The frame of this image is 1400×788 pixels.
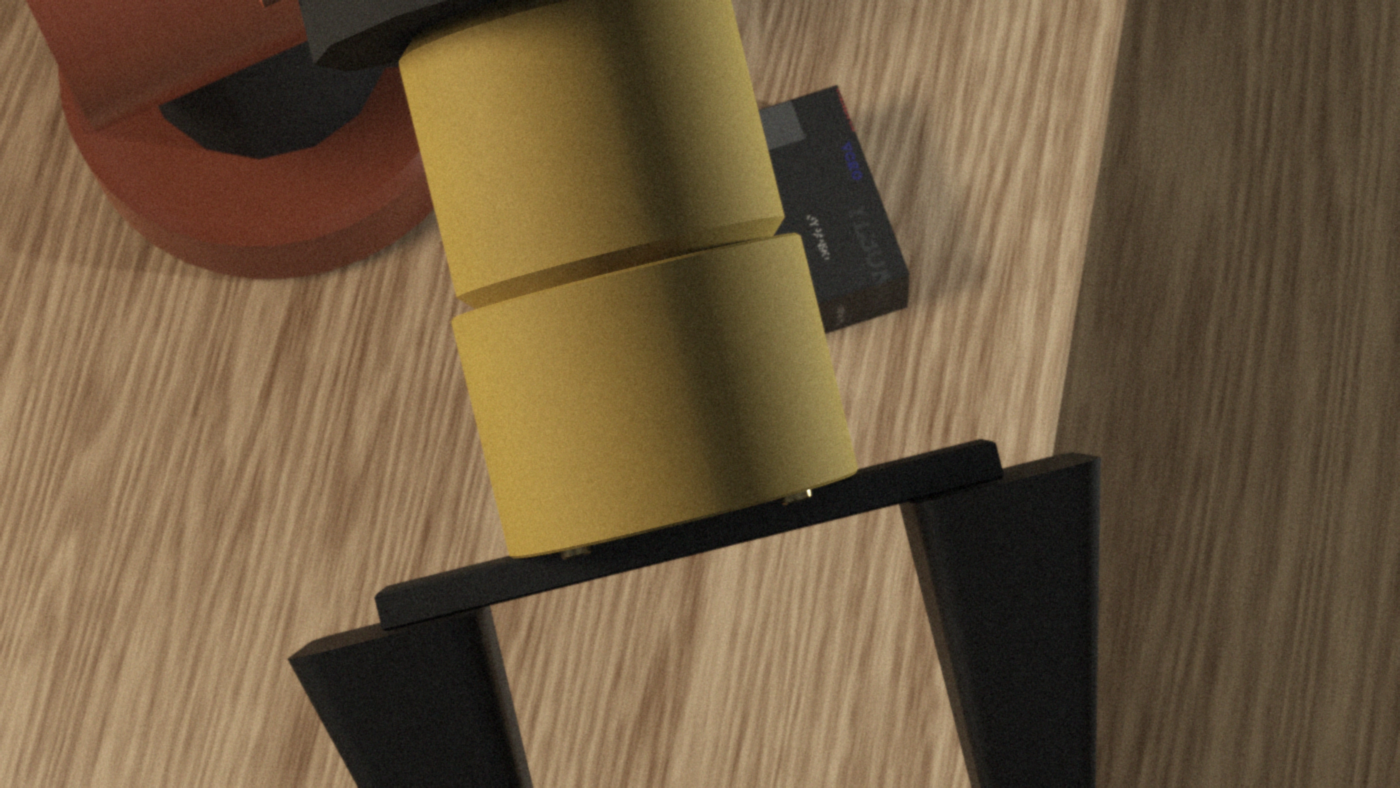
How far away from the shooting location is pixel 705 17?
1.441 feet

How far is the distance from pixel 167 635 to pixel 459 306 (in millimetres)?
135

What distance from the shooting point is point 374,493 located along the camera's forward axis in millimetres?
896

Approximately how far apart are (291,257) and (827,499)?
0.481 meters

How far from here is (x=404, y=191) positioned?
0.896 metres

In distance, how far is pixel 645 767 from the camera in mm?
863

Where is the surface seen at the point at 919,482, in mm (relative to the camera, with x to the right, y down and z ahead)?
(33, 13, 447)

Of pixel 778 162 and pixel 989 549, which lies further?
pixel 778 162

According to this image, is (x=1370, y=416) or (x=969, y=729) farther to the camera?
(x=1370, y=416)

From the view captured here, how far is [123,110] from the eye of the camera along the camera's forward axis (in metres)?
0.809

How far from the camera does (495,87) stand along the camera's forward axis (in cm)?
43.1

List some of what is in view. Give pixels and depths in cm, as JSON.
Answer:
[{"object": "box", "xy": [834, 209], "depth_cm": 88.8}]

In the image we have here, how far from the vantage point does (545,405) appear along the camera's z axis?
43.2 cm

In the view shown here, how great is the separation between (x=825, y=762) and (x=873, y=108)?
0.212 meters

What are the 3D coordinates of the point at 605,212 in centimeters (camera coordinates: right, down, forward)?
(-1.4, -2.7, 42.8)

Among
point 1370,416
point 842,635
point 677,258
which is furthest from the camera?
point 1370,416

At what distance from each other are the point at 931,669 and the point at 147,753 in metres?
0.234

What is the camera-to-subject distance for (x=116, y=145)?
0.901 metres
